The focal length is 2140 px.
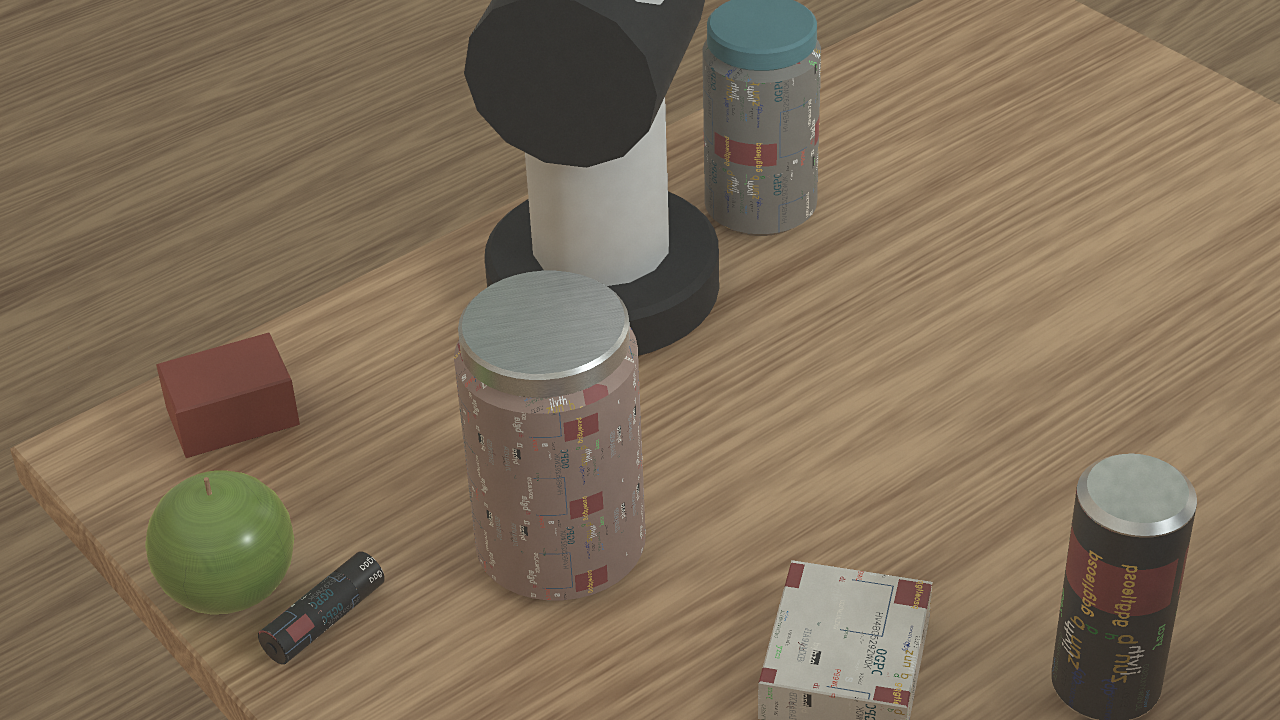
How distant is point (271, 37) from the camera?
9.649 feet

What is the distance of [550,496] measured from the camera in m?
1.047

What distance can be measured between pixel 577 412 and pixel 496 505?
80 millimetres

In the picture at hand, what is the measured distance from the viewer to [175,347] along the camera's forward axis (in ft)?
7.997

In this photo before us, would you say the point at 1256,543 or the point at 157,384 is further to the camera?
the point at 157,384

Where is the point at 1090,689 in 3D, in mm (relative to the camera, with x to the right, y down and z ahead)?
(213, 156, 1015)

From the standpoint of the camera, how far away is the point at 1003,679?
41.46 inches

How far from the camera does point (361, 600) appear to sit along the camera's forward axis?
1099 mm

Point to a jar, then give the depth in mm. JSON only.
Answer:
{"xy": [761, 115], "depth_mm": 1269}

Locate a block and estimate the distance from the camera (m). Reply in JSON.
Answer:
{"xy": [228, 394], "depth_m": 1.180}

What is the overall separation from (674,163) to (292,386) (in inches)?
12.97

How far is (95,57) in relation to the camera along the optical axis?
2.916 meters

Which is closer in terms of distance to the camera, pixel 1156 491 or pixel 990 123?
pixel 1156 491

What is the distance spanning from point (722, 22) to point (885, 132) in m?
0.193

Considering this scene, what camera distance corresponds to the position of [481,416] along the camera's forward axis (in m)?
1.030

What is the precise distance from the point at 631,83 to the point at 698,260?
0.166 metres

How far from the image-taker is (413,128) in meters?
2.760

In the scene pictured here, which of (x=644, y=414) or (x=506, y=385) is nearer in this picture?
(x=506, y=385)

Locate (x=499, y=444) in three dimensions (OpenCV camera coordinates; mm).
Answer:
(-68, 41, 1033)
